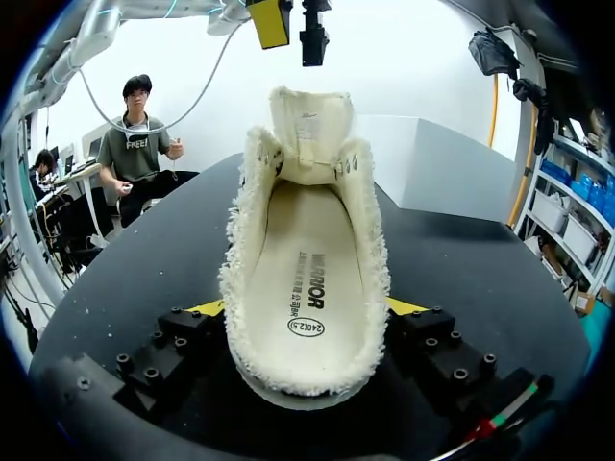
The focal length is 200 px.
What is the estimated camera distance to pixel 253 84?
3.774ft

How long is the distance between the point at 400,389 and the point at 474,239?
252 mm

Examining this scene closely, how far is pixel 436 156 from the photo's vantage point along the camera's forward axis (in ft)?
0.798

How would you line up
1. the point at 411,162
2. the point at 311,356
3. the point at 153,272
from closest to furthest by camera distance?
the point at 311,356, the point at 153,272, the point at 411,162

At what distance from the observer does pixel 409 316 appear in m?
0.076

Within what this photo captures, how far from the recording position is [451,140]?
22.7 centimetres

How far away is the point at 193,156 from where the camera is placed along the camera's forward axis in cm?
143.1

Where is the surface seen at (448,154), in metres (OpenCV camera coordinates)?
(0.212, -0.114, 0.239)

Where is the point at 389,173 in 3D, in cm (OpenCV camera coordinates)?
(14.1, -9.7, 32.4)

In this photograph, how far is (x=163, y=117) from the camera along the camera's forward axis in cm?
120.3

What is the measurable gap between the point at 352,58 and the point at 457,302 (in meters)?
1.587

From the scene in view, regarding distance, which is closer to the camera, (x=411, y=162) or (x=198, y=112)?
(x=411, y=162)

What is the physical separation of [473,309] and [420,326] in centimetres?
11.3

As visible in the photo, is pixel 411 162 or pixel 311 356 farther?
pixel 411 162

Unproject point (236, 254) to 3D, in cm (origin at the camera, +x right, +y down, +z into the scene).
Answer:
(-3.1, 1.1, 8.3)

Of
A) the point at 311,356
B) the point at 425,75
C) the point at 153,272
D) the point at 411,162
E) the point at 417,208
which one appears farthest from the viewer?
the point at 425,75

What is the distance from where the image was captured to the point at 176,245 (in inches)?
6.71

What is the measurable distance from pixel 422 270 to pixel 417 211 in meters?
0.151

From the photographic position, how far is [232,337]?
6.2 centimetres

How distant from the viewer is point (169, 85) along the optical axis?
1.062 metres

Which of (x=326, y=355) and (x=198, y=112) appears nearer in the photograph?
(x=326, y=355)

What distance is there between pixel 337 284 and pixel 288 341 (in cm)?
4.3
